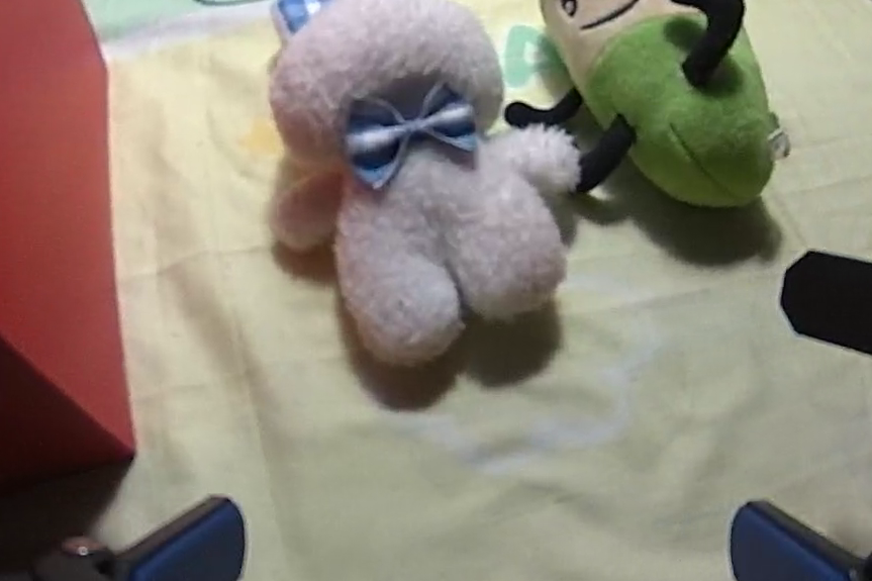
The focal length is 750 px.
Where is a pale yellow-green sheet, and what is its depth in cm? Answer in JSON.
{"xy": [826, 138], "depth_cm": 29.6}
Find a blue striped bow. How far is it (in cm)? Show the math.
Location: (405, 132)
Edges: (346, 154), (471, 106)
Size in pixels = √((471 - 346)² + (154 - 106)²) = 134 px
Real size ≈ 4.1 cm
Distance = focal length × real size / size in pixels = 750 × 4.1 / 134 = 22.9 cm
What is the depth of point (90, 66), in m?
0.268
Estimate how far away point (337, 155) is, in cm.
22.2
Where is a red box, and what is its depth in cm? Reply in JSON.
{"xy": [17, 219], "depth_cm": 16.6}
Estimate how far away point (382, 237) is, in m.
0.222
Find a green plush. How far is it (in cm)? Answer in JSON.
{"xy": [664, 58], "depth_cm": 23.4}
